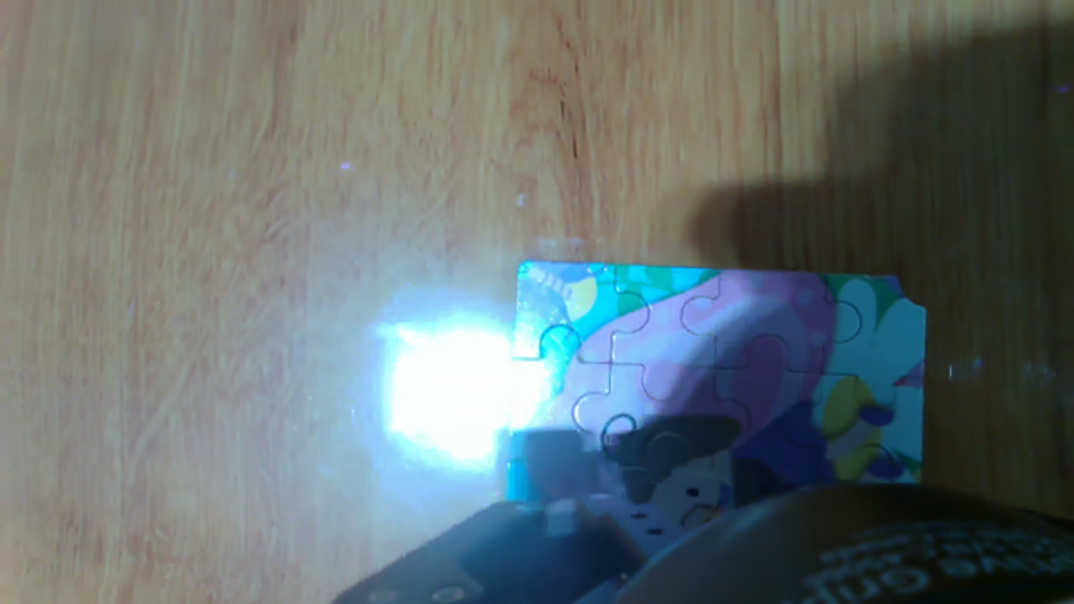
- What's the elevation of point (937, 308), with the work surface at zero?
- 0.0 cm
